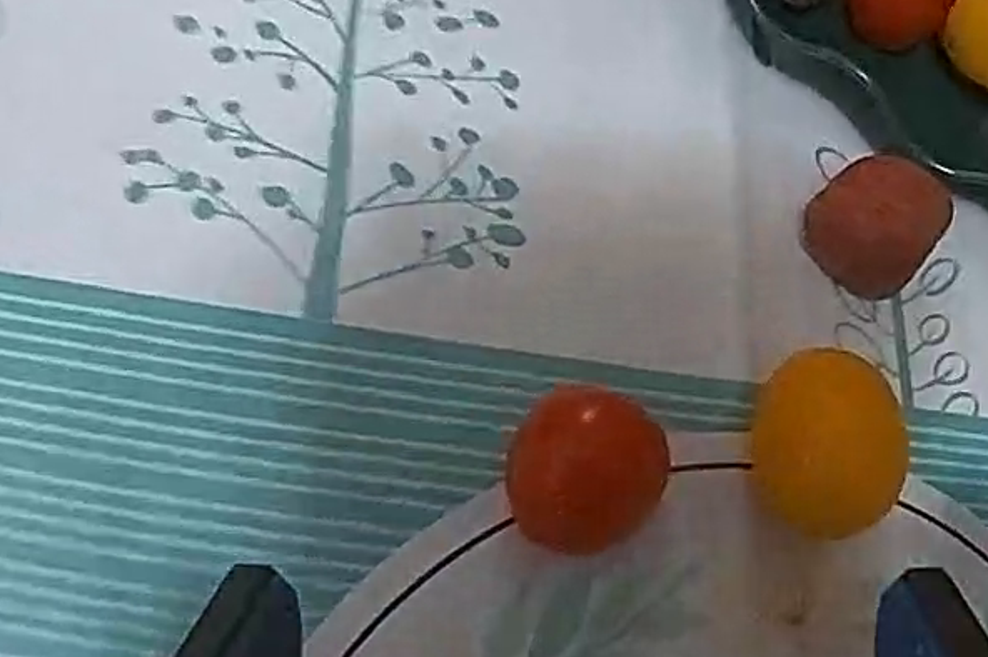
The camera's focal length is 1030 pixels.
### Sliding the brownish-red round fruit seen at [878, 224] toward the red tomato seen at [584, 469]? Push it right or left, as the camera sees it?
left

### After an up-down flip of the picture, where would the brownish-red round fruit seen at [878, 224] sit relative to the red tomato seen at [584, 469]: left or right?
right

